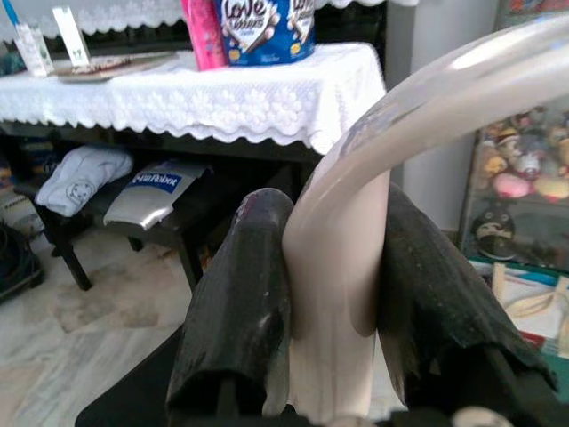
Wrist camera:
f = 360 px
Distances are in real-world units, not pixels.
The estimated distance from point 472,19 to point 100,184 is 1.04 m.
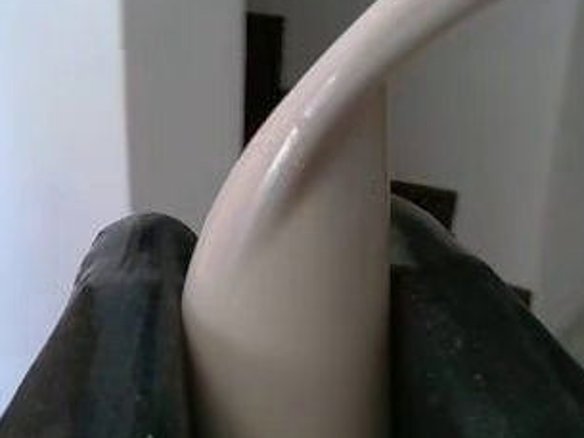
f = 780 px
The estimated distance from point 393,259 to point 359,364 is 0.01 m.
